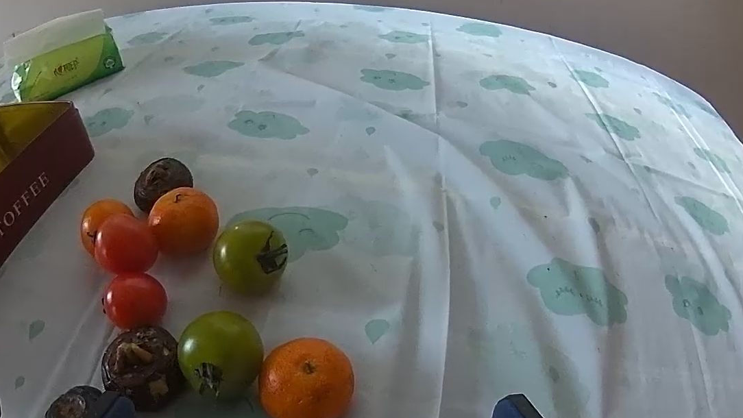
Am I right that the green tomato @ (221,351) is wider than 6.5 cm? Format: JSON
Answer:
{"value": false}
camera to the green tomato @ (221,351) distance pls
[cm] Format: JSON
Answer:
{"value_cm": 16}
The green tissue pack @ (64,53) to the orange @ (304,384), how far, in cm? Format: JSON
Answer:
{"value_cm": 46}
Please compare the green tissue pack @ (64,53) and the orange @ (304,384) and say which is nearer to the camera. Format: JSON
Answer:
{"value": "orange"}
